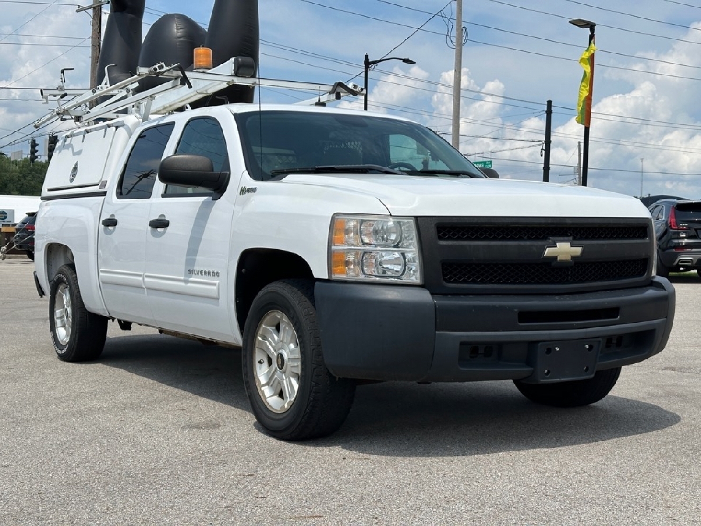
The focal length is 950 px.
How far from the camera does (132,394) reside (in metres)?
6.53

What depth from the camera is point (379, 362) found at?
4582mm

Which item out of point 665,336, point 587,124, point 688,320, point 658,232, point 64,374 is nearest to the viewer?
point 665,336

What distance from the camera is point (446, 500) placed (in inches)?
157

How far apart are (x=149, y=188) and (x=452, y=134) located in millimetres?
18937

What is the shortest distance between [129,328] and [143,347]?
1.49m

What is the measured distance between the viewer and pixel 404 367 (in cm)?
458

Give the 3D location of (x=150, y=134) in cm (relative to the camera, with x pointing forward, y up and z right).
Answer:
(715, 97, -150)

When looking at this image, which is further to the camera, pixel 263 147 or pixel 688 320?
pixel 688 320

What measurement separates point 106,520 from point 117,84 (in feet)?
18.7

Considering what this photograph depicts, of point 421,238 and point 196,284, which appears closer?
point 421,238

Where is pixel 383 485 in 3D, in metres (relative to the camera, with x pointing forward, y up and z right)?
(4.21, -0.98, 0.14)

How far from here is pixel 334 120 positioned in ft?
20.8

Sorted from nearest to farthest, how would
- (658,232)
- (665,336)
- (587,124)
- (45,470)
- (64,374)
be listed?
(45,470) < (665,336) < (64,374) < (658,232) < (587,124)

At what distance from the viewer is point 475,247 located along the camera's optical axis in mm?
4695

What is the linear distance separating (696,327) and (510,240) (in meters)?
7.03

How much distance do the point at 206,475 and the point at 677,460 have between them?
2284 millimetres

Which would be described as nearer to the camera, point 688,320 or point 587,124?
point 688,320

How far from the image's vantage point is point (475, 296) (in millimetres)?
4695

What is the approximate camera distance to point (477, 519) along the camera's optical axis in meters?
3.73

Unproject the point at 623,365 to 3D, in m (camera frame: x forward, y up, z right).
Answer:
(5.15, -0.55, 1.48)

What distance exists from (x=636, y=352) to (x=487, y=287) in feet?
3.63

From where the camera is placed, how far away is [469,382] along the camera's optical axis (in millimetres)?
7164
